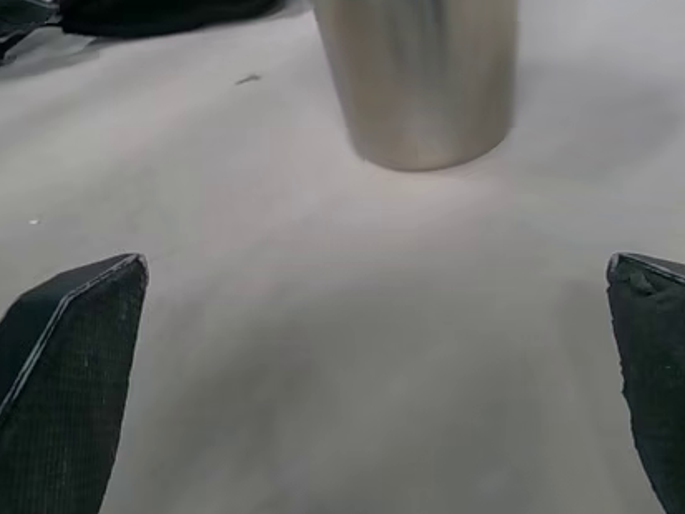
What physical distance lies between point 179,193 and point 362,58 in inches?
2.43

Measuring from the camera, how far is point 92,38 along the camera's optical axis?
0.289 meters

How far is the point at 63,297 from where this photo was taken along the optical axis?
75mm

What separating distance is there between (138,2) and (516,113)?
0.617ft

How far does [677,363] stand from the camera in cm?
8.3

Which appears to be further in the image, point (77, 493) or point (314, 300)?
point (314, 300)

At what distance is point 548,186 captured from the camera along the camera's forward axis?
15.2cm

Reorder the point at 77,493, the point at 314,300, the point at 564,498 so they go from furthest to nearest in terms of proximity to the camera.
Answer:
1. the point at 314,300
2. the point at 564,498
3. the point at 77,493

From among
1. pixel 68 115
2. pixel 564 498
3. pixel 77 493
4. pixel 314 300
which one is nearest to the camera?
pixel 77 493

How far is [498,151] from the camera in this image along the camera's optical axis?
6.55 inches

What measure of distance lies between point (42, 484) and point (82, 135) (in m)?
0.171

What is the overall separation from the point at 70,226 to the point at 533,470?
0.431ft

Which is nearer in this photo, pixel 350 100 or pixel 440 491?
pixel 440 491

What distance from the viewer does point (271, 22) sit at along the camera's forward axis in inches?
10.36

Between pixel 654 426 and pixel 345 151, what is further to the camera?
pixel 345 151

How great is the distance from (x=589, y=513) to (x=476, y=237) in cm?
6.3

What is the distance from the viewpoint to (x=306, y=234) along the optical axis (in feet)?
0.509

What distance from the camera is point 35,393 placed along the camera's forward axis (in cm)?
6.5

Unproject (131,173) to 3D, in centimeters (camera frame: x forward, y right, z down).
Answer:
(18.8, -6.2, -2.5)

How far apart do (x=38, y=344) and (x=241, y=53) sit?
0.194 meters

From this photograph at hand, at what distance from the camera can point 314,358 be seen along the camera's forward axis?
0.408 feet

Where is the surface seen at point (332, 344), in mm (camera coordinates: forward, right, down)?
(127, -2, 16)

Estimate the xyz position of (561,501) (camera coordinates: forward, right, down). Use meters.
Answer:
(0.097, 0.031, 0.034)
